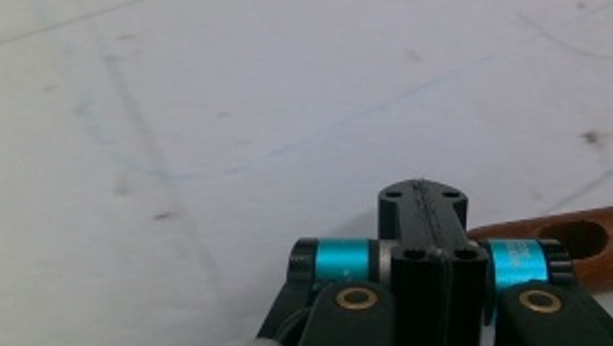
How far does point column 89, row 105 lie from the point of view of this shot? -> 0.143 m
Point column 591, row 225: less than 0.2 m from camera? -> Yes
closer one? point column 25, row 236 / point column 571, row 47 -> Point column 25, row 236
In terms of depth, which comes first from the camera: point column 220, row 340 or point column 396, row 65? -> Point column 220, row 340
Point column 41, row 271 closer than 0.06 m to the lens? -> No
What's the straight distance from point column 396, row 65 over to point column 591, row 225? -> 0.078 m
